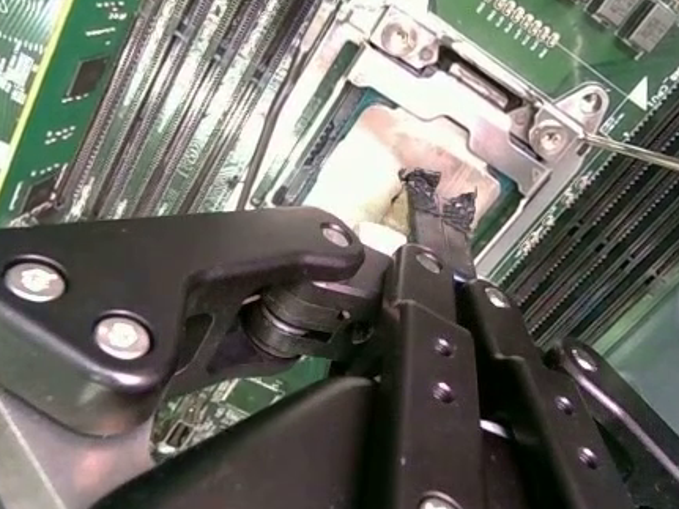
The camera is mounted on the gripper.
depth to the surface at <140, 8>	146 millimeters
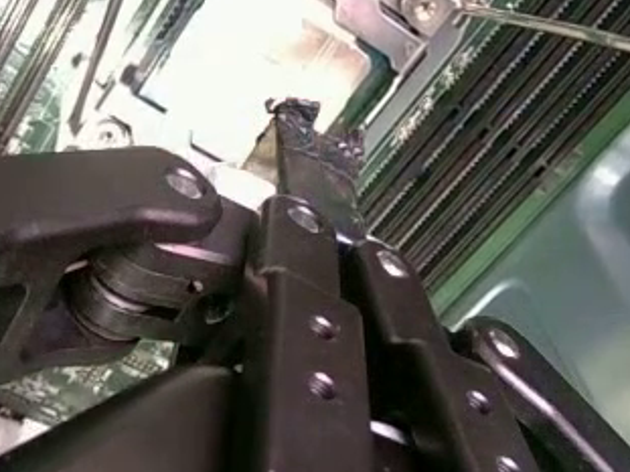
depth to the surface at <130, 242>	102 millimeters
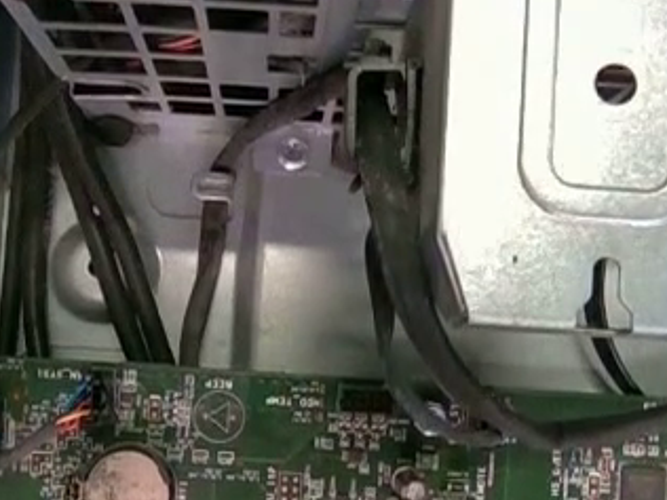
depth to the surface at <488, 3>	128 millimeters
